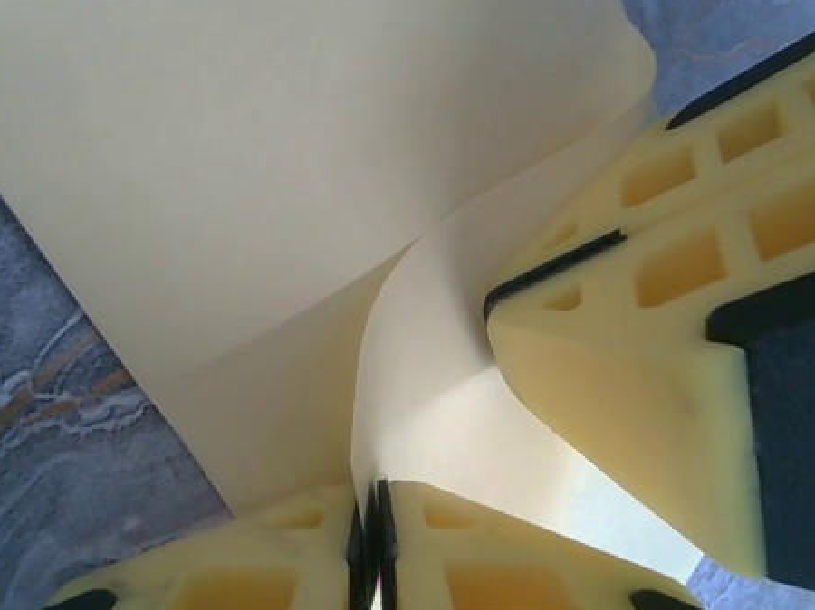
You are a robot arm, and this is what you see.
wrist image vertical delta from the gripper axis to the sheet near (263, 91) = up by 53mm
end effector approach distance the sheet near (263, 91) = 15mm
